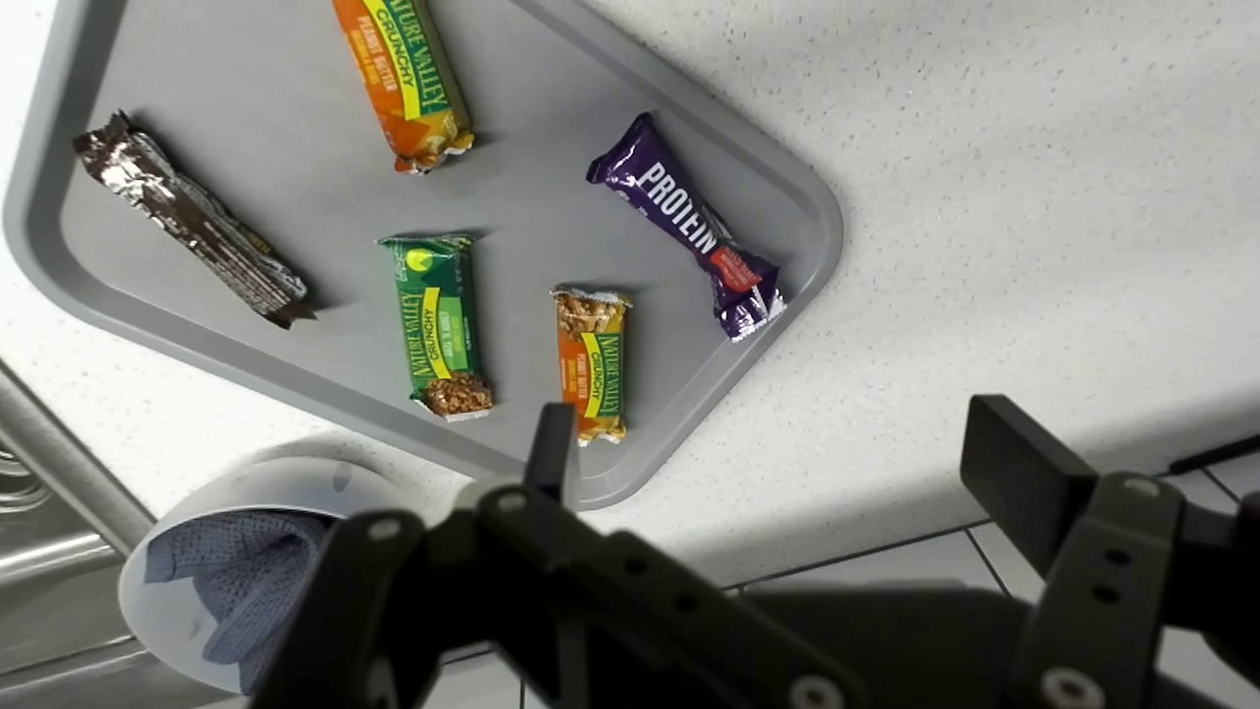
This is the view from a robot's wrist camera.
| the purple protein bar at (679, 216) distance from viewpoint | 40.3 cm. |
| the brown bar at (192, 223) est. width | 3.0 cm. |
